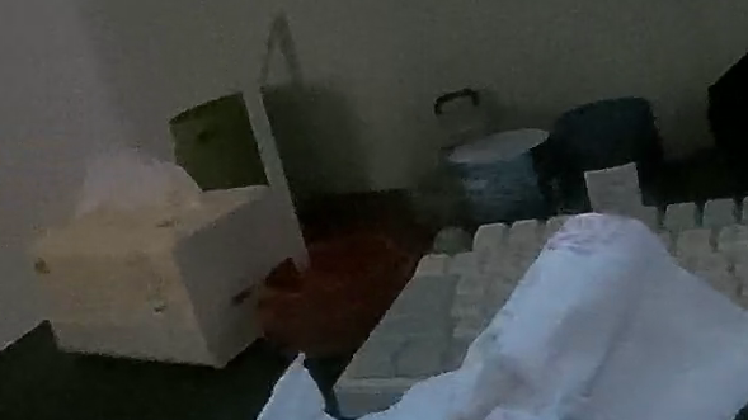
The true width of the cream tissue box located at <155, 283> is 3 inches.
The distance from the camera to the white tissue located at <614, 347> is 6 inches.
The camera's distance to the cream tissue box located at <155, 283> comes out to 19 inches.
